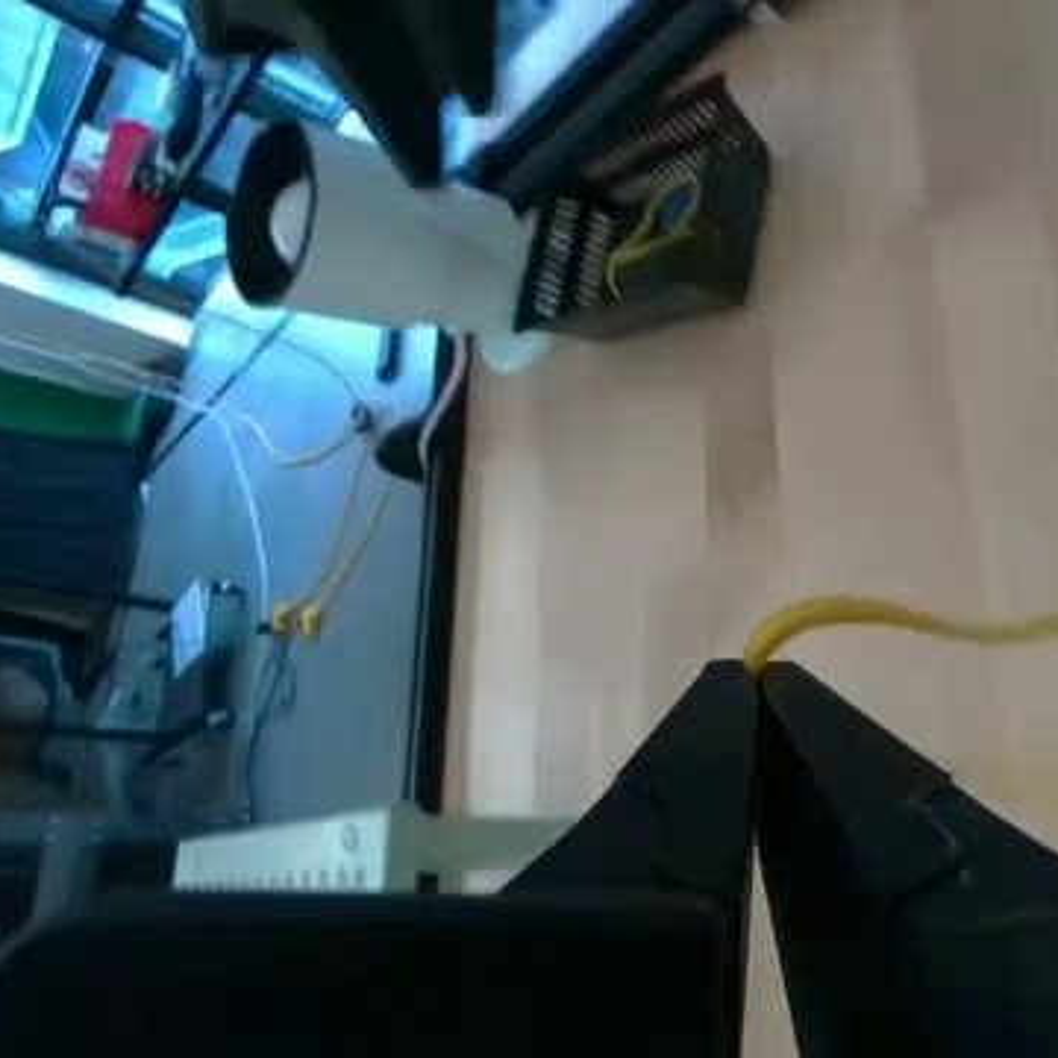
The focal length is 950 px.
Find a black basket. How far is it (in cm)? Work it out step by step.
Pixel: (697, 142)
Edges: (628, 333), (667, 101)
Apparent size = √((667 − 628)² + (333 − 101)²) = 235 px
Physical size ≈ 12.1 cm
Distance from the camera = focal length × physical size / apparent size = 950 × 12.1 / 235 = 48.9 cm
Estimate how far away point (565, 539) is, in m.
0.563
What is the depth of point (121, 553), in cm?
438.8
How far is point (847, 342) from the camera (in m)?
0.430
